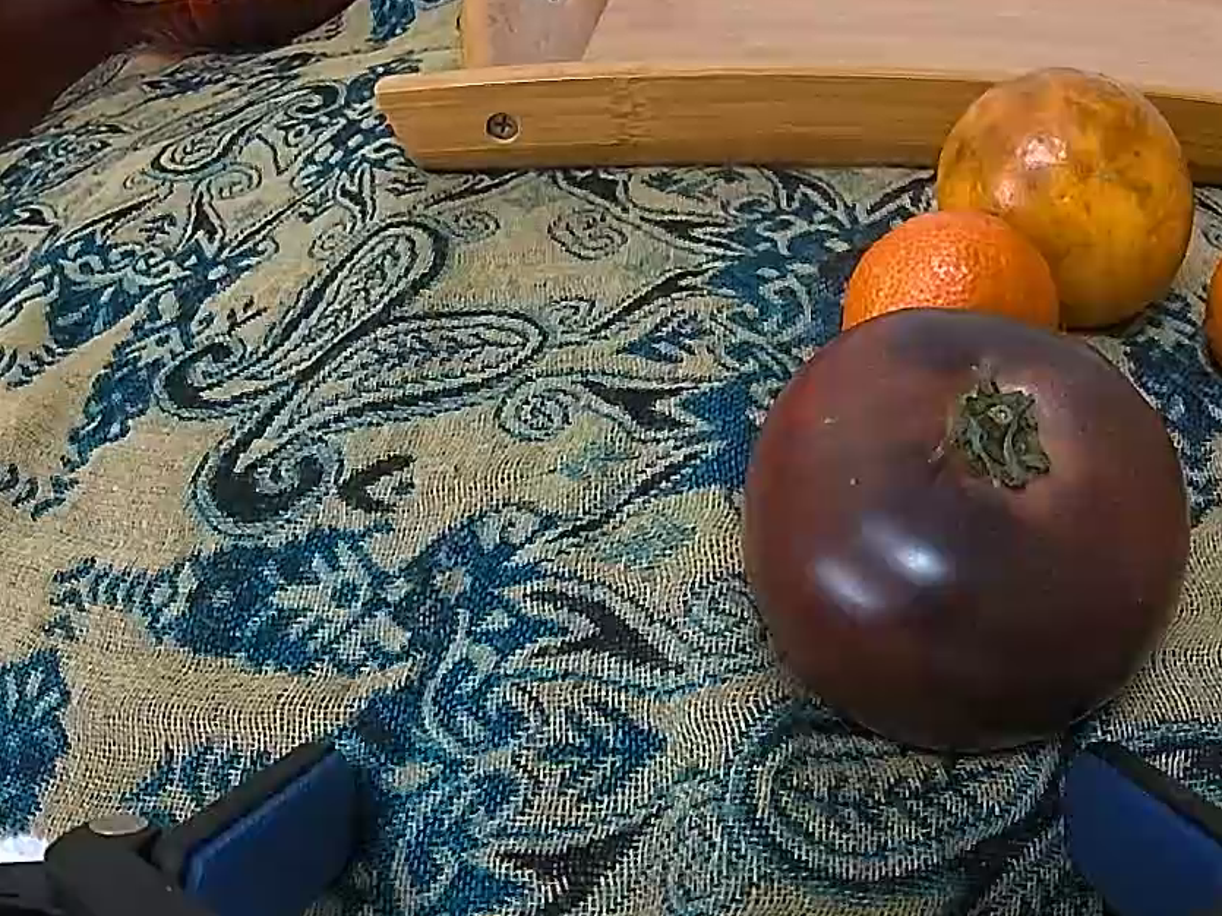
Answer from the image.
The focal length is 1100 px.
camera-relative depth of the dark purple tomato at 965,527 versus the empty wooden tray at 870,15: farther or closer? Closer.
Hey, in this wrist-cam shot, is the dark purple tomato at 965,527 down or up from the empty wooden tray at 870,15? Down.
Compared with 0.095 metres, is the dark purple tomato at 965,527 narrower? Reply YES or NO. YES.
